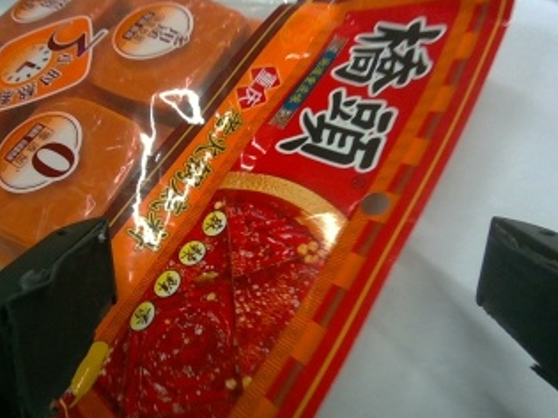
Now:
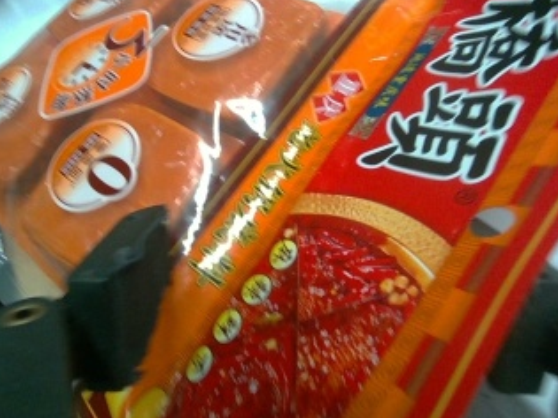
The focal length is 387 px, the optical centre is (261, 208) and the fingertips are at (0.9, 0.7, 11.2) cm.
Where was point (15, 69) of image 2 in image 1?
out of view
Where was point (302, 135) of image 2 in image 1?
[227, 120]
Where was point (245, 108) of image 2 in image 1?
[177, 99]
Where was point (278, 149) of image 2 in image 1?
[207, 133]
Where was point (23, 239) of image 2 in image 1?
out of view
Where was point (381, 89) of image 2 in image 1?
[295, 87]
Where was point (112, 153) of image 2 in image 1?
[56, 140]
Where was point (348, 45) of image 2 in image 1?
[267, 43]
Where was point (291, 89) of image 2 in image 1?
[217, 82]
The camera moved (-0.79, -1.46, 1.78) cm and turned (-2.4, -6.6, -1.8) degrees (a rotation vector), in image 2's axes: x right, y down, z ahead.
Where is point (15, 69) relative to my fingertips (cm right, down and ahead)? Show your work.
Match in image 1: out of view, so can't triangulate
Depth by eye: about 17.4 cm
Right of the camera = (x - centre x) * depth / focal length = (15 - 261) * 17.4 / 387 = -11.1 cm
Down from the camera = (y - centre y) * depth / focal length = (69 - 208) * 17.4 / 387 = -6.2 cm
Offset = (right, down, depth) - fingertips = (-11.1, -6.2, 17.4) - (0.9, 0.7, 11.2) = (-12.0, -6.9, 6.2) cm
Between the fingers? no
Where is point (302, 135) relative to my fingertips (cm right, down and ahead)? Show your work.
Match in image 1: (227, 120)
Lens distortion: small
Without the rotation = (227, 120) rotated by (2.4, 6.6, 1.8) degrees = (275, 103)
Disparity in y = 103 - 135 = -32 px
Pixels from centre = 103 - 208 = -105 px
Depth = (focal length * move down - pixels from centre * move ahead) / disparity = (387 * (-1.46) - (-105) * 1.78) / (-32) = (-565.02 - (-186.9)) / (-32) = -378.12 / (-32) = 11.8 cm
Right of the camera = (x - centre x) * depth / focal length = (302 - 261) * 11.8 / 387 = 1.3 cm
Down from the camera = (y - centre y) * depth / focal length = (135 - 208) * 11.8 / 387 = -2.2 cm
Offset = (right, down, depth) - fingertips = (1.3, -2.2, 11.8) - (0.9, 0.7, 11.2) = (0.4, -2.9, 0.6) cm
Between the fingers? no
